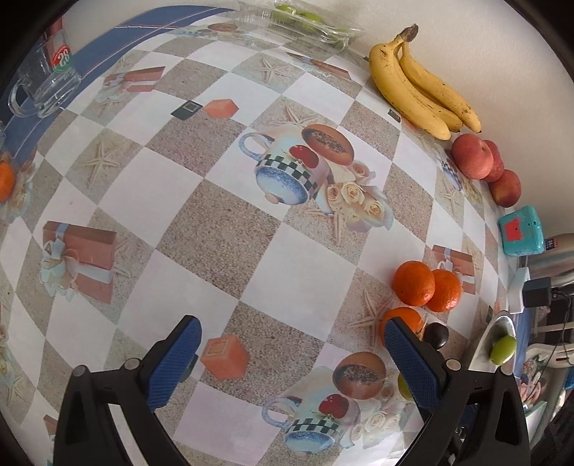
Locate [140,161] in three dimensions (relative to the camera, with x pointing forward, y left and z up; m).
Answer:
(0.131, 0.117, 0.071)

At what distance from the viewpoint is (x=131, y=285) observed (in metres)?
0.12

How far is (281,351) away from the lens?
0.442 ft

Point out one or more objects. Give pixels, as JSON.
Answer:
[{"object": "glass mug", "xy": [47, 86]}]

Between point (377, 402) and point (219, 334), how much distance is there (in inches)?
5.55

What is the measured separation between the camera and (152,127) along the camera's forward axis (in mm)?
138

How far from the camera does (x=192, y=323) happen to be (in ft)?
0.32

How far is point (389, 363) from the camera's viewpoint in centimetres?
15.4

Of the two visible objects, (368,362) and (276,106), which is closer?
(368,362)

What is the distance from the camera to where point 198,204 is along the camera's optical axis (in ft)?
0.46

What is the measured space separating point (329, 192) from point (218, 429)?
19.5 centimetres

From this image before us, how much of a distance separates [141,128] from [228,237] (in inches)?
5.12

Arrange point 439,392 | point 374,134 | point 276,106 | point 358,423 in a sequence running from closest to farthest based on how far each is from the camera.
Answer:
point 439,392, point 358,423, point 276,106, point 374,134

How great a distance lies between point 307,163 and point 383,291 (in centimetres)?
11.9

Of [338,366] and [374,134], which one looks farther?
[374,134]

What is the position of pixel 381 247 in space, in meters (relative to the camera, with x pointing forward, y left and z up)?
(0.172, -0.075, 0.004)

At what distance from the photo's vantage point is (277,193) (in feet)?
0.51

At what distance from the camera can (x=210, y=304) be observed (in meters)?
0.13
